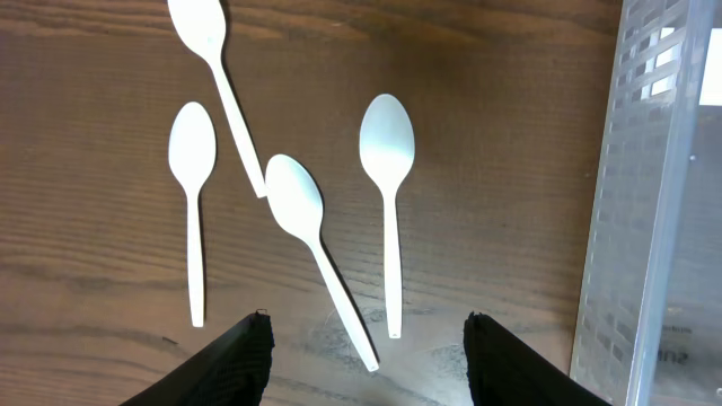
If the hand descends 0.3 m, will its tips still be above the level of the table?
No
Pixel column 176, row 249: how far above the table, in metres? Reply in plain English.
Pixel column 176, row 249 is 0.000 m above the table.
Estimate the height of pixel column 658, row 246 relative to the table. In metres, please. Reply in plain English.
Relative to the table, the height of pixel column 658, row 246 is 0.086 m.
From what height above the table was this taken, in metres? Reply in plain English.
The camera is 0.254 m above the table.
